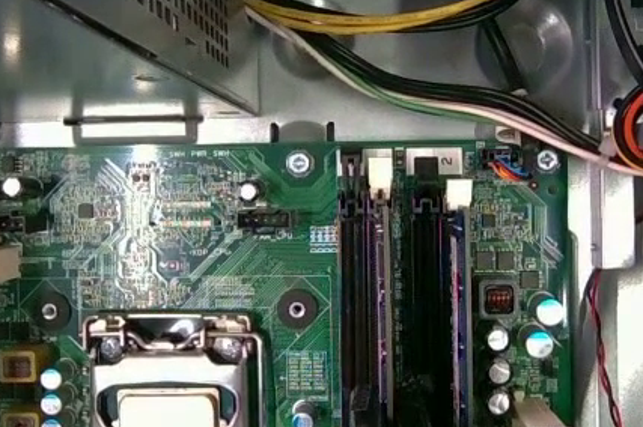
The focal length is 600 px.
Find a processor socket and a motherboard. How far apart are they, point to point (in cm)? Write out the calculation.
Processor socket: pixel (166, 426), depth ≈ 17.2 cm
Motherboard: pixel (172, 229), depth ≈ 17.8 cm
Gap in the image plane ≈ 5.7 cm
Depth gap = 17.8 - 17.2 = 0.6 cm
Straight-line distance = √(gap in the image plane² + depth gap²) = √(5.7² + 0.6²) = 5.7 cm
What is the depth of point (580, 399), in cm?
18.2
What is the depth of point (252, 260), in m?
0.177
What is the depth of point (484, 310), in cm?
16.8
